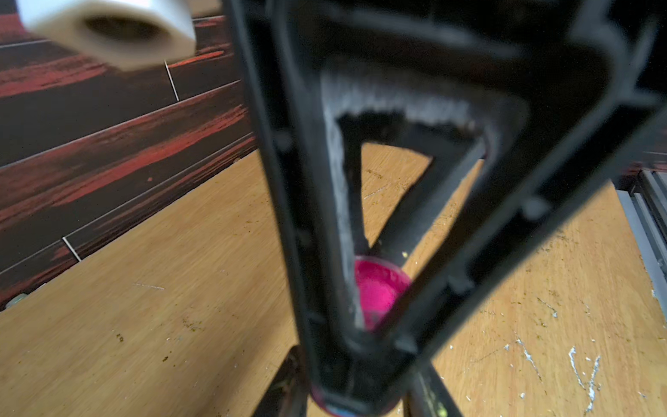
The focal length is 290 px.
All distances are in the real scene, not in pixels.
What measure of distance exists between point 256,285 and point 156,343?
111mm

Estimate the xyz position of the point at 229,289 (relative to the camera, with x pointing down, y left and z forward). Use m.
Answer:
(0.092, 0.126, 0.367)

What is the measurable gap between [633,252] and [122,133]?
71.9 centimetres

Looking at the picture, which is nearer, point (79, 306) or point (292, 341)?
point (292, 341)

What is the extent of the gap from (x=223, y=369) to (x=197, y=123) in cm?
41.9

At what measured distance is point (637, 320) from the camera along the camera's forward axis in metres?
0.28

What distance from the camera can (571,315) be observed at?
0.29 m

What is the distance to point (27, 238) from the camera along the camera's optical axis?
0.39 metres

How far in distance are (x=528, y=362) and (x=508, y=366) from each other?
0.068ft

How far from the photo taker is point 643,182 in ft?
1.45

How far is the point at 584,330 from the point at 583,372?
0.05 m

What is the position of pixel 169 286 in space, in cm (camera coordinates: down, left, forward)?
(9.2, 20.4, 38.2)

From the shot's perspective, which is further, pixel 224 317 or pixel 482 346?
pixel 224 317

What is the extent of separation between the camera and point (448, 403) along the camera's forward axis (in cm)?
7.0

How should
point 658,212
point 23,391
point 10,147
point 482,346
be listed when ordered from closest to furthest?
point 482,346, point 23,391, point 10,147, point 658,212

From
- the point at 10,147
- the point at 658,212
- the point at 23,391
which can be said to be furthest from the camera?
the point at 658,212

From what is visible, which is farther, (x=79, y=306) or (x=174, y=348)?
(x=79, y=306)

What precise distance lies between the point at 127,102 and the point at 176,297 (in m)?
0.28

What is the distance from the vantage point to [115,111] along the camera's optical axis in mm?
433

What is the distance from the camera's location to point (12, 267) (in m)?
0.39

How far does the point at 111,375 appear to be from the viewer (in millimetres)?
301

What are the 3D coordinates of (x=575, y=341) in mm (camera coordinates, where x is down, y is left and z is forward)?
(120, -235, 273)

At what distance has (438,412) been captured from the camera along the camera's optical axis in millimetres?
67
